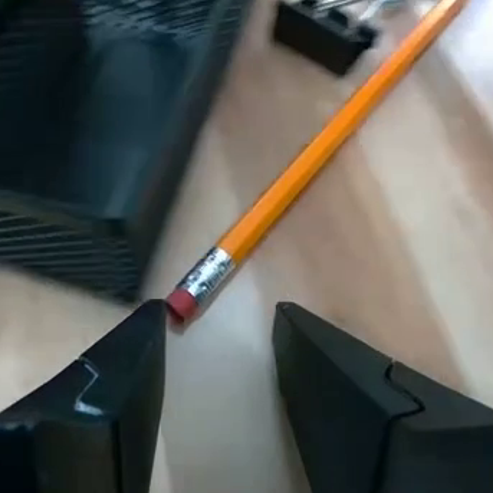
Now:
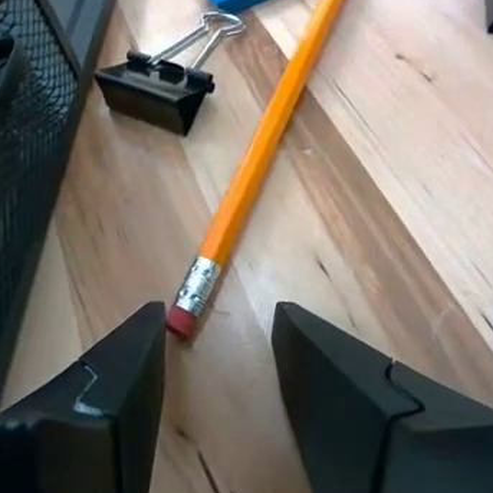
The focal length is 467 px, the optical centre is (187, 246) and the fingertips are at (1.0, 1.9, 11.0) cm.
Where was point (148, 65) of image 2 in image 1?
[316, 8]
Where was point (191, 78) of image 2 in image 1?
[362, 30]
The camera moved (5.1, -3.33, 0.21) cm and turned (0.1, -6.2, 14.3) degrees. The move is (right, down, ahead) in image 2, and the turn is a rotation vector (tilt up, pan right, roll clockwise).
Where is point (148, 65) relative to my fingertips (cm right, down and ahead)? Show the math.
Same point in image 1: (316, 8)
Lens distortion: small
Corrected for the turn = (316, 8) rotated by (-0.1, 6.2, -14.3) degrees = (306, -30)
Disparity in x = 306 − 148 = 158 px
Pixels from centre = 306 − 187 = 119 px
Depth = (focal length × move right − pixels from centre × move ahead) / disparity = (467 × 5.1 − 119 × 0.21) / 158 = (2381.7 − 24.99) / 158 = 2356.71 / 158 = 14.9 cm
Right of the camera = (x − centre x) × depth / focal length = (148 − 187) × 14.9 / 467 = -1.2 cm
Down from the camera = (y − centre y) × depth / focal length = (65 − 246) × 14.9 / 467 = -5.8 cm
From the fingertips = (right, down, depth) − fingertips = (-1.2, -5.8, 14.9) − (1.0, 1.9, 11.0) = (-2.2, -7.7, 3.9) cm
Between the fingers? no
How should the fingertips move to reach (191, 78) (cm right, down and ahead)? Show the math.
Same point in image 1: (362, 30)
Lens distortion: small
Corrected for the turn = (362, 30) rotated by (-0.1, 6.2, -14.3) degrees = (359, -22)
Disparity in x = 359 − 191 = 168 px
Pixels from centre = 359 − 187 = 172 px
Depth = (focal length × move right − pixels from centre × move ahead) / disparity = (467 × 5.1 − 172 × 0.21) / 168 = (2381.7 − 36.12) / 168 = 2345.58 / 168 = 14.0 cm
Right of the camera = (x − centre x) × depth / focal length = (191 − 187) × 14.0 / 467 = 0.1 cm
Down from the camera = (y − centre y) × depth / focal length = (78 − 246) × 14.0 / 467 = -5.0 cm
From the fingertips = (right, down, depth) − fingertips = (0.1, -5.0, 14.0) − (1.0, 1.9, 11.0) = (-0.9, -6.9, 3.0) cm
Between the fingers? no
